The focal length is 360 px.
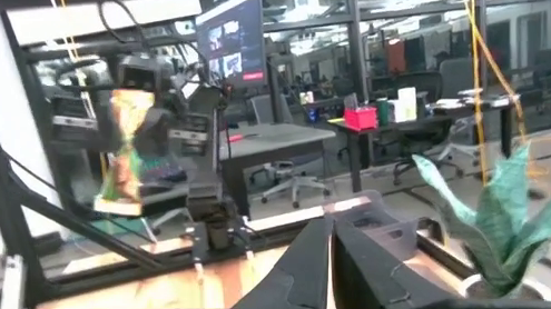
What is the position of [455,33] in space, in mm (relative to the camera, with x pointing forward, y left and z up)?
(3834, -1946, 1300)

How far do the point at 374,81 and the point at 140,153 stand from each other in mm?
3540

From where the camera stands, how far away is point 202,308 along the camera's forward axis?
23.81 inches

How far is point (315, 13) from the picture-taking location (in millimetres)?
3609

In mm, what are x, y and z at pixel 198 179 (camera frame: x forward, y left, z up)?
(736, 154, -51)

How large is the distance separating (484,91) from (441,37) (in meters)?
1.143

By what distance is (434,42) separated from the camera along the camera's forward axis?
3818mm

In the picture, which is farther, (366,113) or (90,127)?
(366,113)

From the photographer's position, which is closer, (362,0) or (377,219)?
(377,219)

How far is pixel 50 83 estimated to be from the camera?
334.3 centimetres

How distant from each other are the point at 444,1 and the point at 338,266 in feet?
14.414

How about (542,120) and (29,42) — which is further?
(542,120)

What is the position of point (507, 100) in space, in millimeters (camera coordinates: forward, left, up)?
(2691, -1782, 415)

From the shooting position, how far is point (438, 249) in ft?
2.072

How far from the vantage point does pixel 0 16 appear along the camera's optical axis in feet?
10.357

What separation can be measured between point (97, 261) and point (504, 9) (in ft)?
15.923

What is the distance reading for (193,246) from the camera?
80.3 cm

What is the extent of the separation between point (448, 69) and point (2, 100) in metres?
3.959

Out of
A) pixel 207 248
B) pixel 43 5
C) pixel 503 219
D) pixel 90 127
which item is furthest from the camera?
pixel 43 5

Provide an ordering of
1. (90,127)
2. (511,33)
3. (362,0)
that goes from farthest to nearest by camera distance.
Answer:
(511,33)
(362,0)
(90,127)

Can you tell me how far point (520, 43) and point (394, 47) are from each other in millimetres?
1759

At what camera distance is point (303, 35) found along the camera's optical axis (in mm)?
3628

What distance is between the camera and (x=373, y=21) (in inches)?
144.62
